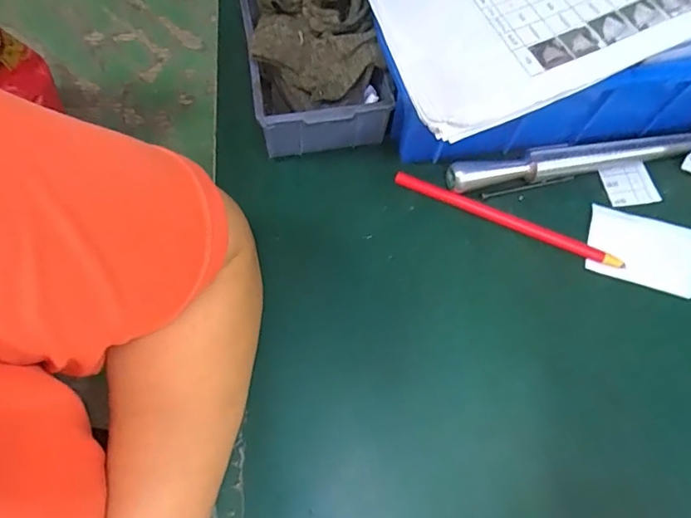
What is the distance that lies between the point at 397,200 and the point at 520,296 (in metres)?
0.11

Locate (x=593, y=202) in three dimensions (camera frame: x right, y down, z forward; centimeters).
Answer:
(18.8, -4.3, 37.7)

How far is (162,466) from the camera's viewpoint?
25.1 centimetres

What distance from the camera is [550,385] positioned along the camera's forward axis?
1.079 ft

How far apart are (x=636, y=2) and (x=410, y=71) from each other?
14.0 cm

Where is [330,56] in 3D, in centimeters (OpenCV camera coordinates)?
(-1.1, -14.4, 34.6)

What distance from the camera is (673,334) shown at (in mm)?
338

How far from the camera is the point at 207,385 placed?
0.853 ft

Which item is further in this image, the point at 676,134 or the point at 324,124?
the point at 676,134

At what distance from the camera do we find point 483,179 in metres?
0.37

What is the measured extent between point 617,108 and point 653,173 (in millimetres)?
68

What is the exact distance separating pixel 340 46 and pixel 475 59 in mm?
95

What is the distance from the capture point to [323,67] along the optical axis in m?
0.35

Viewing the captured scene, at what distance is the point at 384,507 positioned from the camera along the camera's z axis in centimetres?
30.2

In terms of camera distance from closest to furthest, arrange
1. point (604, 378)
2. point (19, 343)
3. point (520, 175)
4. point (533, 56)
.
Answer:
point (19, 343)
point (533, 56)
point (604, 378)
point (520, 175)

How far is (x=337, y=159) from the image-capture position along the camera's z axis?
0.38 m

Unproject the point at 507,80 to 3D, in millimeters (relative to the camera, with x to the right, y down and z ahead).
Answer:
(97, -107, 294)

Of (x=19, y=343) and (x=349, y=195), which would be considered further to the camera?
(x=349, y=195)

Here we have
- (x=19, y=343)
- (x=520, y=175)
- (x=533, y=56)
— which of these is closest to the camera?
(x=19, y=343)

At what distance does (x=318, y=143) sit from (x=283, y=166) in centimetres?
3.4

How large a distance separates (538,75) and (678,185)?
170 millimetres

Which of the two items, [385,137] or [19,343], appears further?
[385,137]

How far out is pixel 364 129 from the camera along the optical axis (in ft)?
1.20
